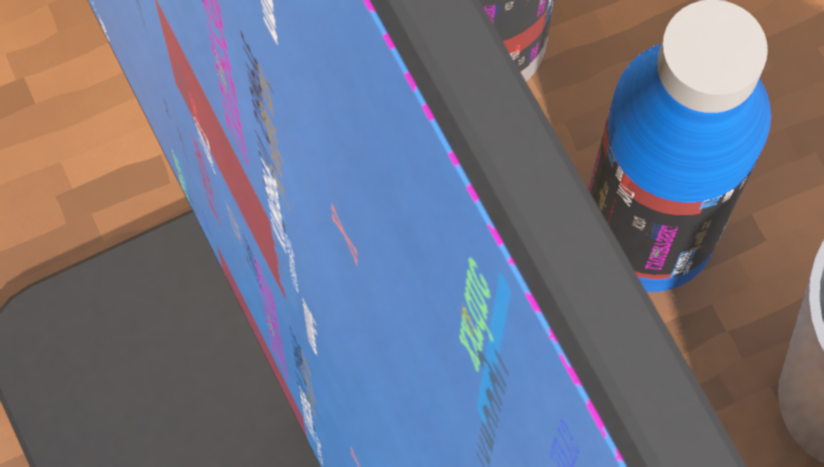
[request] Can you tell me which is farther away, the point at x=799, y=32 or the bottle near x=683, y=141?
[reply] The point at x=799, y=32
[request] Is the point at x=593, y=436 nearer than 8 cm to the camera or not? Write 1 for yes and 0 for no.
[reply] 0
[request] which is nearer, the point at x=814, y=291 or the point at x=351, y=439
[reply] The point at x=351, y=439
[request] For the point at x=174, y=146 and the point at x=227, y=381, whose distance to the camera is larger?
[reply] The point at x=227, y=381
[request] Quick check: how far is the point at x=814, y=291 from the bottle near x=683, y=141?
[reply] 5.9 cm
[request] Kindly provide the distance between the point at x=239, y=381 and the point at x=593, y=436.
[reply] 49.2 cm
